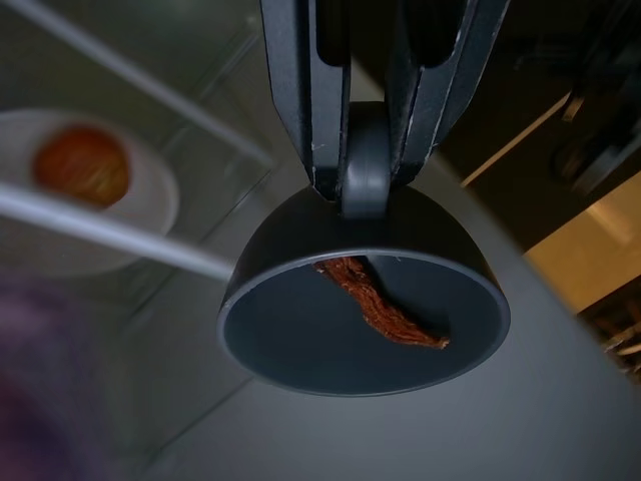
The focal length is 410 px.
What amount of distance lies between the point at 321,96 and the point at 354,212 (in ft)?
0.102

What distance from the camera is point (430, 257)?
0.282 feet

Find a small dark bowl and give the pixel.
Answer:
[366,302]

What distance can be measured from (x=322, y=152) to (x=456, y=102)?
2.6 centimetres

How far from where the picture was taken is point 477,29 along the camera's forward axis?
6.4 cm

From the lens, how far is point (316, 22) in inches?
2.38

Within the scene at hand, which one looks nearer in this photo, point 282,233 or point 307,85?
point 307,85

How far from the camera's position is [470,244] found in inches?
4.14

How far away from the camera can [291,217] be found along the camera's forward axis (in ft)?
0.353

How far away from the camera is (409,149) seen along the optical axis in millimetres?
82

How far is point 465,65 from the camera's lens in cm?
6.6

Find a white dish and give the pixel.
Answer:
[151, 200]

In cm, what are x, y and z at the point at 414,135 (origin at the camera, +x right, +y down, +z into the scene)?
(1.8, -1.9, 7.8)

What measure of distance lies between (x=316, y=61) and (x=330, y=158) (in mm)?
21

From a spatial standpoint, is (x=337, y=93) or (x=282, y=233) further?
(x=282, y=233)

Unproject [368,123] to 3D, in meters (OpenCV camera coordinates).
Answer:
(0.010, -0.023, 0.085)

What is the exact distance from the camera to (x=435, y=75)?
6.5 cm

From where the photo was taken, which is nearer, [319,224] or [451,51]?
[451,51]

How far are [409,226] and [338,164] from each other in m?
0.024
